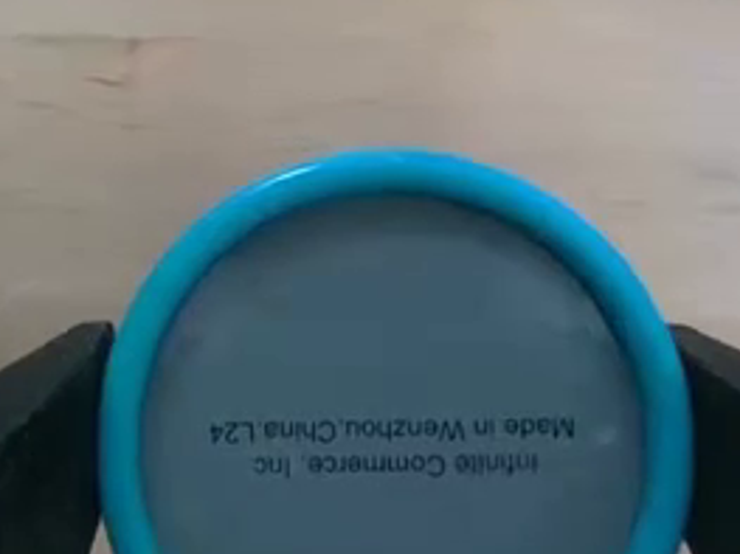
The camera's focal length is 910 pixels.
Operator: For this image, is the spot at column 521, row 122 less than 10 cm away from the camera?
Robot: No
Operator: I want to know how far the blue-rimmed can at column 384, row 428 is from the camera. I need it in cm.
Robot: 9.7
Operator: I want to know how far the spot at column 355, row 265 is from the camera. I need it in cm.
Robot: 9.7
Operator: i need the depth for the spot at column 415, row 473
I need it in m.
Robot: 0.097
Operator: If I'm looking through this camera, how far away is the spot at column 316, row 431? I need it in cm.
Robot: 9.7
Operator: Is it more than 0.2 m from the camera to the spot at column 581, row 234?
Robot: No
